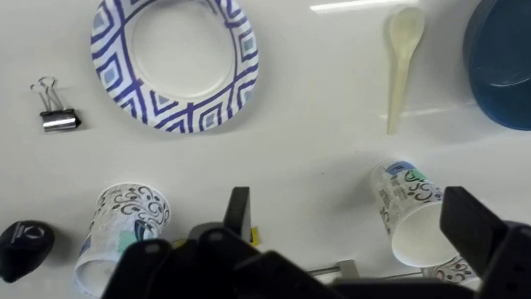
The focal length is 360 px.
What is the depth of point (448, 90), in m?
0.413
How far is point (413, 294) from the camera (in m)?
0.091
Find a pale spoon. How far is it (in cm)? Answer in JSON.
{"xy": [402, 63], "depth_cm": 38.7}
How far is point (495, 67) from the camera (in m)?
0.401
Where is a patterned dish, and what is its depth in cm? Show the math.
Position in the image: (183, 48)
Opposite edges: (91, 54), (257, 54)
Span in the image = 257 - 91 = 166 px
Actual span ≈ 14.9 cm
Depth = focal length × actual span / span in the image = 360 × 14.9 / 166 = 32.3 cm
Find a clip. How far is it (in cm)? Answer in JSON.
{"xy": [60, 120], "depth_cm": 37.3}
